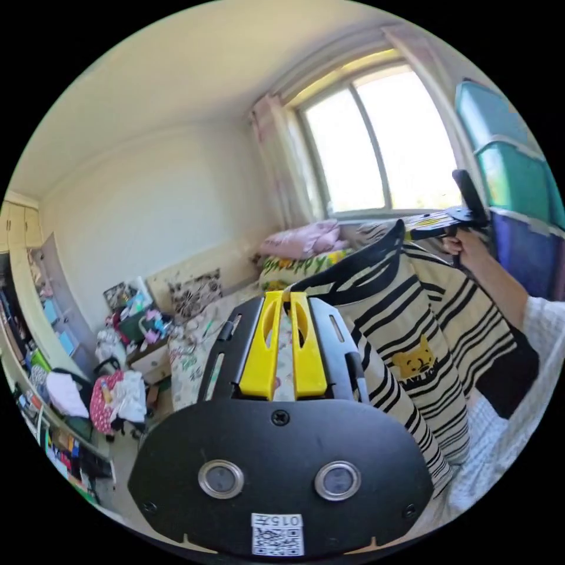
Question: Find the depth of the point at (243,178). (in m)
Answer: 1.94 m

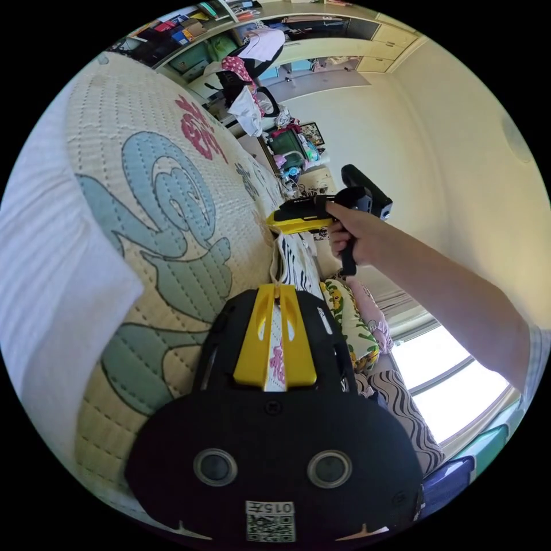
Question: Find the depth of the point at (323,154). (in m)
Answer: 1.43 m

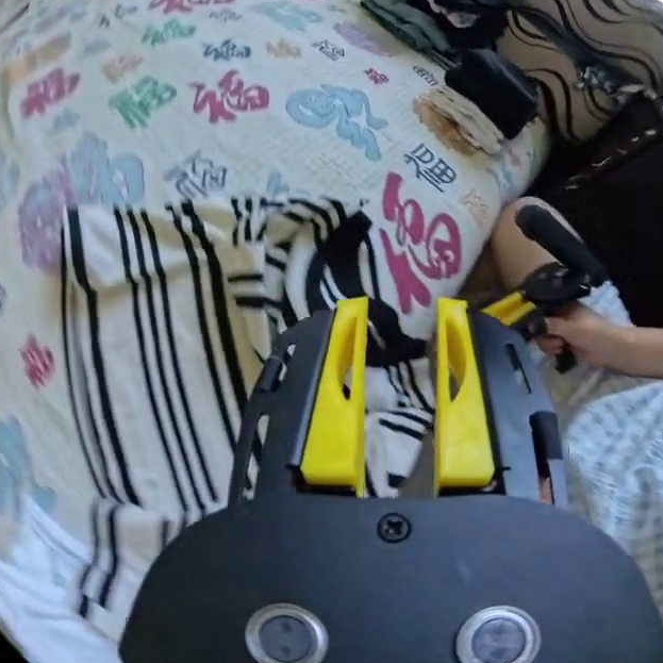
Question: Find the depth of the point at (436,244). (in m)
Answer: 0.38 m

